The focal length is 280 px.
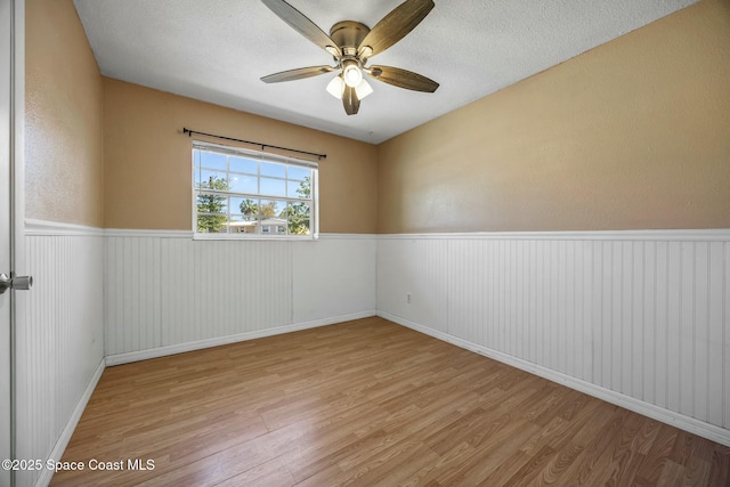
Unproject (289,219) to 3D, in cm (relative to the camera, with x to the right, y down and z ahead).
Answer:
(-94, -30, 352)

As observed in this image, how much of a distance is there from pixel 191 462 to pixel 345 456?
0.76 m

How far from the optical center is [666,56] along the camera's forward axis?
5.75 feet

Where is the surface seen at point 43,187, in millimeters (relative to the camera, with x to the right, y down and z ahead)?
(-1500, -261, 1325)

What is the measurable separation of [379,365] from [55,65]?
2824 mm

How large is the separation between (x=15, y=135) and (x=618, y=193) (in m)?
3.12

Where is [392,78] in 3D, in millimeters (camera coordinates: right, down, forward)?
(202, -1198, 2055)

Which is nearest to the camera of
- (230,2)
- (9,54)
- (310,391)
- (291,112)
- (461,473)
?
(9,54)

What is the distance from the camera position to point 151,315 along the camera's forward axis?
2625mm

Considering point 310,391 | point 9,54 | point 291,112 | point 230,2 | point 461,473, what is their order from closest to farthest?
point 9,54 → point 461,473 → point 230,2 → point 310,391 → point 291,112

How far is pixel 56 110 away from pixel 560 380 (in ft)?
12.0

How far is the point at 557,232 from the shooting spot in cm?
225

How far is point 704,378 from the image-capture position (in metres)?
1.63

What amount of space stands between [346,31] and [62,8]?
1555 mm

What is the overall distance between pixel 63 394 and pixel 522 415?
2646 millimetres

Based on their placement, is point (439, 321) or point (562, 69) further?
point (439, 321)

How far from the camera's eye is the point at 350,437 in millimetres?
1588

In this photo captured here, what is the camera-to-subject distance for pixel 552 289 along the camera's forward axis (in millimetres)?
2283

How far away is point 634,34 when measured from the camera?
187cm

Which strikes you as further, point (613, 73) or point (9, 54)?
point (613, 73)

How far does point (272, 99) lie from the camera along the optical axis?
9.32 feet

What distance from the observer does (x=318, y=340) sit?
123 inches

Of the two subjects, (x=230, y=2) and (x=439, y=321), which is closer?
(x=230, y=2)
